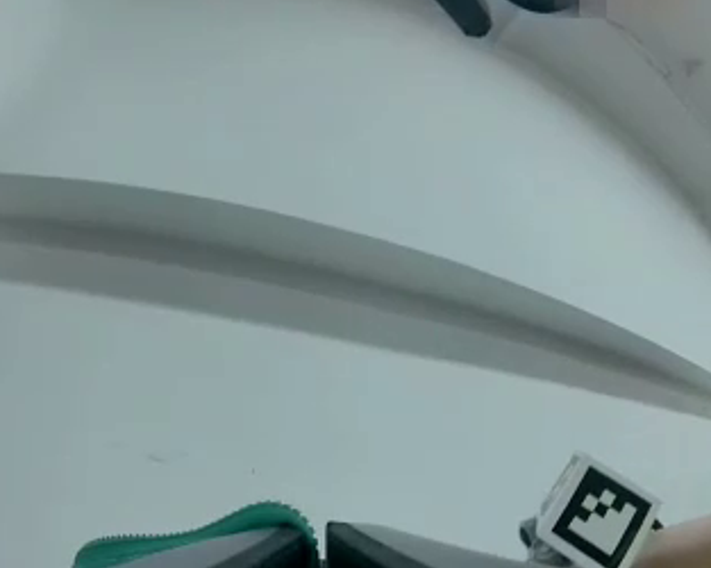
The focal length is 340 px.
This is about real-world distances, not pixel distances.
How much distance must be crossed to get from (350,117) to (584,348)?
39.27 inches

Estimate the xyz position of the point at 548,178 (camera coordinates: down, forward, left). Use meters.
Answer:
(-0.372, 1.115, -0.649)

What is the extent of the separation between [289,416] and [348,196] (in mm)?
453

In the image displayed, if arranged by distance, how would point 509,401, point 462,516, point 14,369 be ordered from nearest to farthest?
point 14,369
point 462,516
point 509,401

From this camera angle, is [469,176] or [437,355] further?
[469,176]

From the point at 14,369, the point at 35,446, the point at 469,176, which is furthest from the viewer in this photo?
the point at 469,176

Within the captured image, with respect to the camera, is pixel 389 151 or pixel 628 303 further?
pixel 628 303

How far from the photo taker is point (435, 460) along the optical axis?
26.58 inches

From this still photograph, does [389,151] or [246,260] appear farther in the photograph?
[389,151]

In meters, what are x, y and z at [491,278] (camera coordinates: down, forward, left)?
(-0.019, 0.773, -0.309)

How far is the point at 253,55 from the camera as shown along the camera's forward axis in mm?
848

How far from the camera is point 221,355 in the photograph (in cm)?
61.6

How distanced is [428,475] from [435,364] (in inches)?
10.05

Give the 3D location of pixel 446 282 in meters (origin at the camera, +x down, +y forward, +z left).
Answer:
(-0.006, 0.805, -0.212)

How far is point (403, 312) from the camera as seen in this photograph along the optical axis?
2.688 feet

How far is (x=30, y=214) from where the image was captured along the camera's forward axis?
566 mm

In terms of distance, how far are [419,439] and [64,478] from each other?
704 millimetres

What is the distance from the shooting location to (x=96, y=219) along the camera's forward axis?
23.95 inches

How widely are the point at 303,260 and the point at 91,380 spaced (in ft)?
1.62

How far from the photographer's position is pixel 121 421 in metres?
0.49

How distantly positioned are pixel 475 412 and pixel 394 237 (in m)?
0.45

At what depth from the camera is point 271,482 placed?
0.54m

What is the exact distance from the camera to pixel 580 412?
91.3 cm
